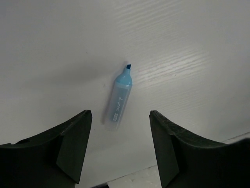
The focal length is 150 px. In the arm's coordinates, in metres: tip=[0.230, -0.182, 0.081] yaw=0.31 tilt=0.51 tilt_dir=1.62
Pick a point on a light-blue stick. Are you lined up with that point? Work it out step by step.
Light-blue stick: at (119, 100)
Going straight down, the gripper lands at: (115, 91)
Gap right in the picture ≈ 0.005 m
Gap up in the picture ≈ -0.011 m
Picture right, in the arm's axes = (cos(yaw), sin(yaw)) = (cos(0.31), sin(0.31)) = (0.952, 0.305)
Picture up, in the arm's axes = (-sin(yaw), cos(yaw)) = (-0.305, 0.952)
Move = gap right × picture right + gap up × picture up = 0.005 × (0.952, 0.305) + (-0.011) × (-0.305, 0.952) = (0.008, -0.009) m
Goal = tip + move = (0.230, -0.182) + (0.008, -0.009) = (0.238, -0.191) m
Length of the move = √(0.008² + (-0.009)²) = 0.012 m
Lined up (within 0.02 m)? 0.012 < 0.02, so yes
